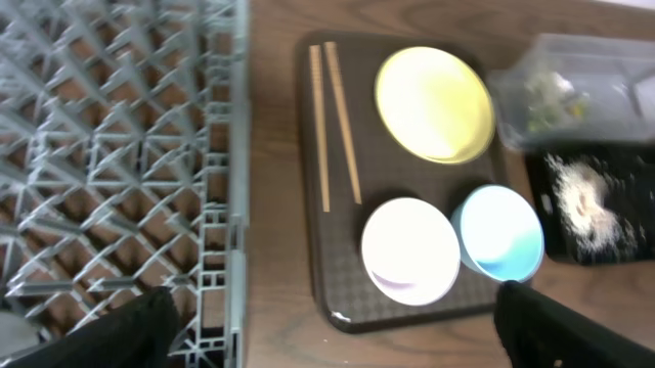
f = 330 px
If I want the fingers aimed exactly at the wooden chopstick at (331, 46), how do I shift them without going forward?
A. right by 0.0 inches; up by 1.6 inches B. right by 0.0 inches; down by 1.6 inches
A
Align with the light blue bowl at (494, 220): left or right?
A. left B. right
B
does the gripper need to shift left to line up with the white bowl at (410, 244)
A. No B. Yes
A
Quick check: fingertips to the white bowl at (410, 244), along the approach axis, how far?
A. 10.9 inches B. 5.9 inches C. 3.2 inches D. 20.2 inches
A
